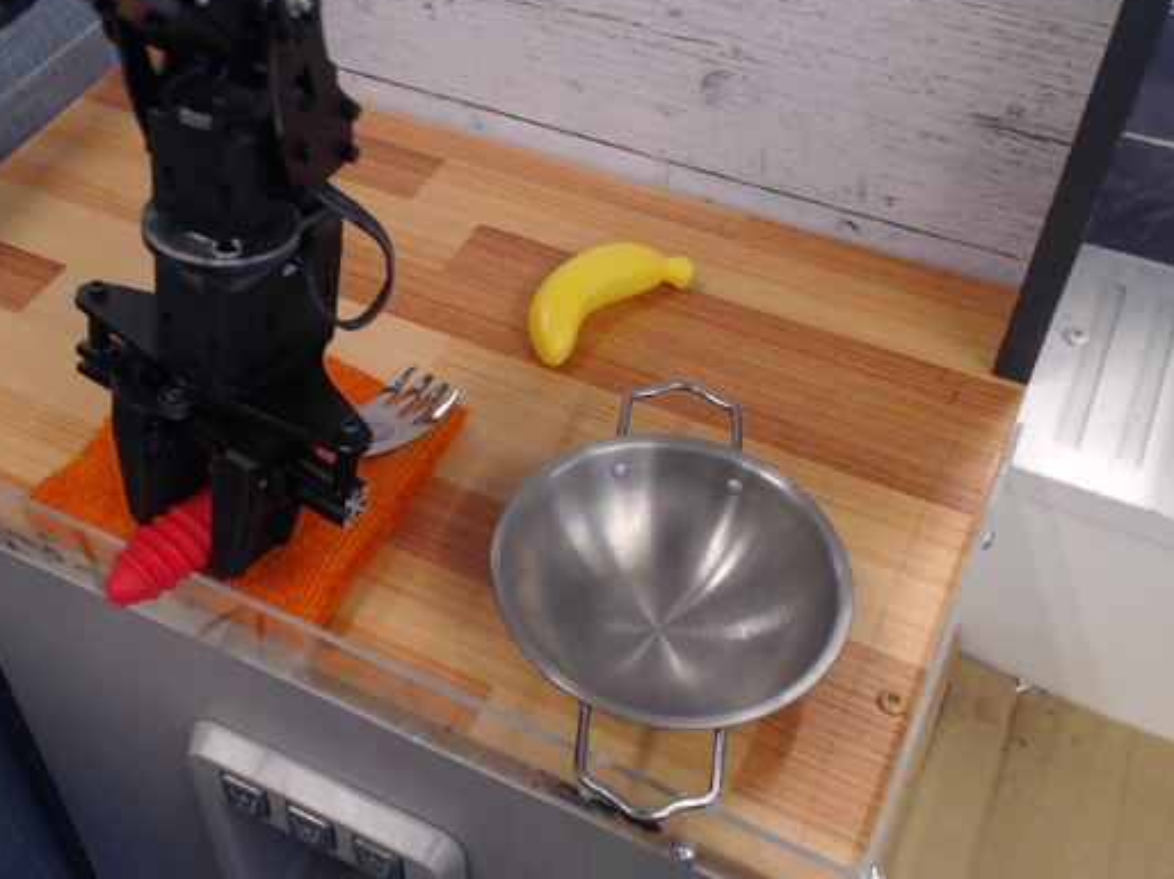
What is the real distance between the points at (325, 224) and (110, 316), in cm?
6.9
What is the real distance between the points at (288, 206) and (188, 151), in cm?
3.4
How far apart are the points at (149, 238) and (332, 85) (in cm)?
5.8
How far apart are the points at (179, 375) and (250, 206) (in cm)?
6.0
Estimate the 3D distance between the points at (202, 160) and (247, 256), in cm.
2.6
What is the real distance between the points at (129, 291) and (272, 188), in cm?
7.8
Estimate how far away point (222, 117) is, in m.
0.32
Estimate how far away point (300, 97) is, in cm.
31.8
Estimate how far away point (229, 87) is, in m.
0.33
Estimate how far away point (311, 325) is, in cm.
38.3
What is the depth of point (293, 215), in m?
0.35
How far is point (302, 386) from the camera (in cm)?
37.1
